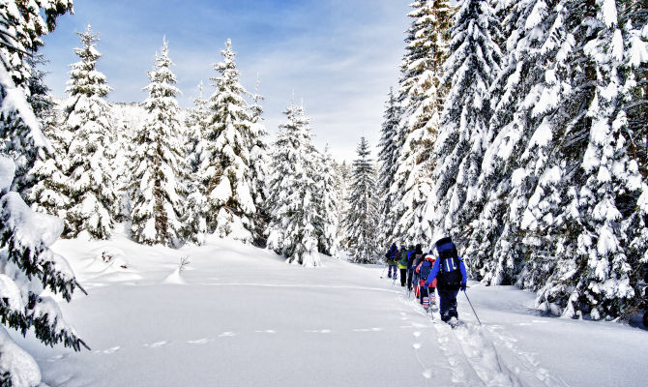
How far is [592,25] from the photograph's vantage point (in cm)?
888

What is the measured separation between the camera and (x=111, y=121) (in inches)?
907

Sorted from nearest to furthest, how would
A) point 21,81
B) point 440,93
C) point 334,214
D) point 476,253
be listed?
point 21,81 < point 476,253 < point 440,93 < point 334,214

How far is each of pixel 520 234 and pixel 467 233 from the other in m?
5.67

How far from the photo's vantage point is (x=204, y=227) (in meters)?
25.4

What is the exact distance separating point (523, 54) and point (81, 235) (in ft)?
77.6

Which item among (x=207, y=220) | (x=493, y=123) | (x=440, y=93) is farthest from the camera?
(x=207, y=220)

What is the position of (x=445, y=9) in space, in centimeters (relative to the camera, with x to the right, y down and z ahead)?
(678, -1029, 1975)

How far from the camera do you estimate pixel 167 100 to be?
2302 centimetres

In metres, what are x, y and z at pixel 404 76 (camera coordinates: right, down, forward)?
(5.58, -8.06, 24.45)

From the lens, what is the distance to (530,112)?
412 inches

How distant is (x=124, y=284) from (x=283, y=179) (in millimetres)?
16464

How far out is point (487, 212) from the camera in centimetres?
1342

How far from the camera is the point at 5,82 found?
3146 mm

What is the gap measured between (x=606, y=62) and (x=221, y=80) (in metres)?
22.6

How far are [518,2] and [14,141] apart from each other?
15738 mm

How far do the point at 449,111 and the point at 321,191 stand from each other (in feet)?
55.4

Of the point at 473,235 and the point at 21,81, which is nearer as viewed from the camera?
the point at 21,81

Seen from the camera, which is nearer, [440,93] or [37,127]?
[37,127]

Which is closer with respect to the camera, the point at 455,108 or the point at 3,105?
the point at 3,105

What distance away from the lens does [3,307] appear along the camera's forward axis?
2.86 meters

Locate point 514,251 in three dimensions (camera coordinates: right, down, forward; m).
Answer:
(6.95, 2.11, 12.95)

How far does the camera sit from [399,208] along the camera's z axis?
20.4 metres
